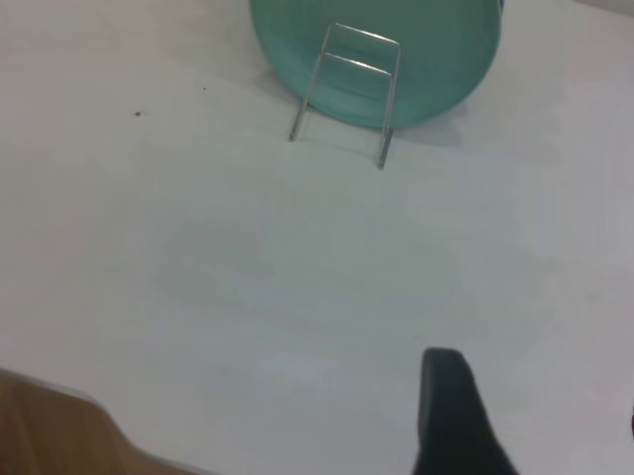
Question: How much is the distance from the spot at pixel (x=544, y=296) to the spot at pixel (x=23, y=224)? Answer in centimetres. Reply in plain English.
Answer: A string stretched from the spot at pixel (x=544, y=296) to the spot at pixel (x=23, y=224) would measure 41.2cm.

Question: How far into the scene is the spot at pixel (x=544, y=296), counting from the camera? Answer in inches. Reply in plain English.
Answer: Along the camera's viewing axis, the spot at pixel (x=544, y=296) is 19.2in out.

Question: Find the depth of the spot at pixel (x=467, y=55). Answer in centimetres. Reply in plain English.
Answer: The spot at pixel (x=467, y=55) sits 49.6cm from the camera.

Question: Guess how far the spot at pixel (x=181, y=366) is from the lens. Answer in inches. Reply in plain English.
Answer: The spot at pixel (x=181, y=366) is at a depth of 16.7in.

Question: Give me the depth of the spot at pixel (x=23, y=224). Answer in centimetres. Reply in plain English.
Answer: The distance between the lens and the spot at pixel (x=23, y=224) is 46.4cm.

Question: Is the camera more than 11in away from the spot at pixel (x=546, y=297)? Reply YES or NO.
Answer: YES

